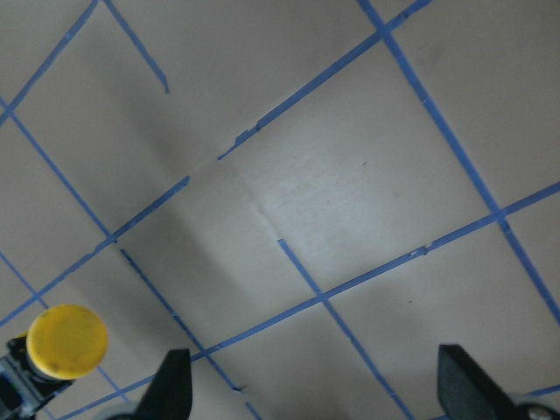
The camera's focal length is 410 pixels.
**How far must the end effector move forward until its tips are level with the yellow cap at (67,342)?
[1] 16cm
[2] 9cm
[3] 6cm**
[1] 16cm

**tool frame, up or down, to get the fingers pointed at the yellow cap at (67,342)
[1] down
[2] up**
[1] down

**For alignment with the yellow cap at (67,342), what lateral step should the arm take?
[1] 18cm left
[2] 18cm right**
[1] 18cm left

